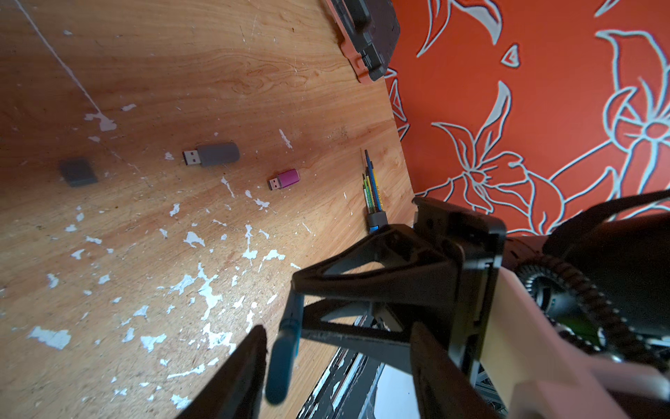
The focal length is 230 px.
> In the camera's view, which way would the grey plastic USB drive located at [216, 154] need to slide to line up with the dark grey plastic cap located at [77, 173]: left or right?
Left
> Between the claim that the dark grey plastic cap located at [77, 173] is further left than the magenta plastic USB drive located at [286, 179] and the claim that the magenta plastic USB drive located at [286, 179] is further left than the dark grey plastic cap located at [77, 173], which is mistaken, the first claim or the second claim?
The second claim
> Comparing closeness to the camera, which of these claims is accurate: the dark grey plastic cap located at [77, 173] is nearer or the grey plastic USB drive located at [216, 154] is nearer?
The dark grey plastic cap is nearer
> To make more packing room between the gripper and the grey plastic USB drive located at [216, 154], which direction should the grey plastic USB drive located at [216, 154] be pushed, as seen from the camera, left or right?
Left
